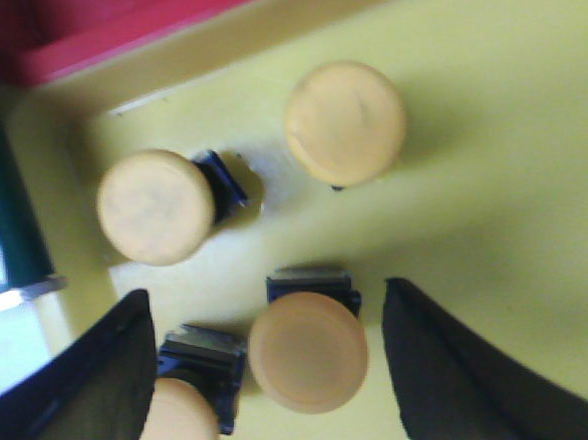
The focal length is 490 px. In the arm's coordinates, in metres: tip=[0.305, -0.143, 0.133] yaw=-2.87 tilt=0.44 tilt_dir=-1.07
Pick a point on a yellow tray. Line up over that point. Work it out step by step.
Yellow tray: at (489, 90)
Going straight down, the gripper lands at: (289, 295)
Offset right in the picture ≈ 0.086 m
Offset up in the picture ≈ 0.080 m
Picture right, in the arm's axes = (cos(yaw), sin(yaw)) = (cos(-2.87), sin(-2.87)) = (-0.963, -0.268)
Picture up, in the arm's axes = (-sin(yaw), cos(yaw)) = (0.268, -0.963)
Move = offset right × picture right + offset up × picture up = 0.086 × (-0.963, -0.268) + 0.080 × (0.268, -0.963) = (-0.061, -0.100) m
New position = tip + move = (0.305, -0.143) + (-0.061, -0.100) = (0.244, -0.243) m
Length of the move = √((-0.061)² + (-0.100)²) = 0.117 m
Lined up to begin with (within 0.02 m)? 0.117 ≥ 0.02, so no
